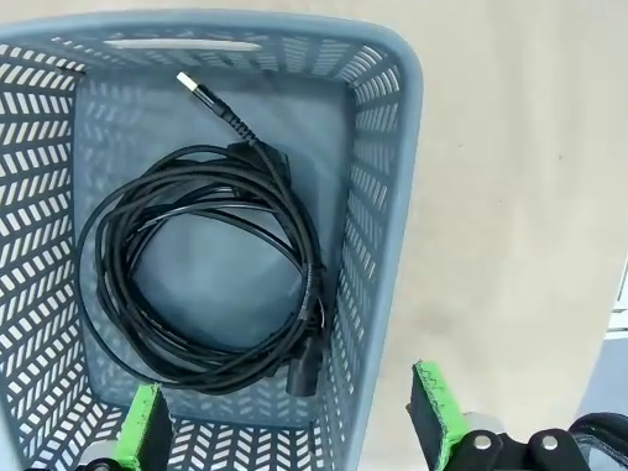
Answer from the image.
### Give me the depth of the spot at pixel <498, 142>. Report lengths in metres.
approx. 0.305 metres

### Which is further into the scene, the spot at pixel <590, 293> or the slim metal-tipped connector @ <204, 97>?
the spot at pixel <590, 293>

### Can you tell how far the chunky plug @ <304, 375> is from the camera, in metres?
approx. 0.319 metres

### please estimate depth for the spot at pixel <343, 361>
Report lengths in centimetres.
approx. 26.3 centimetres

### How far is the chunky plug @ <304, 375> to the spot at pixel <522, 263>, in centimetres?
approx. 19.3 centimetres

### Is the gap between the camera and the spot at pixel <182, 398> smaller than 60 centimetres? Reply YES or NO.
YES

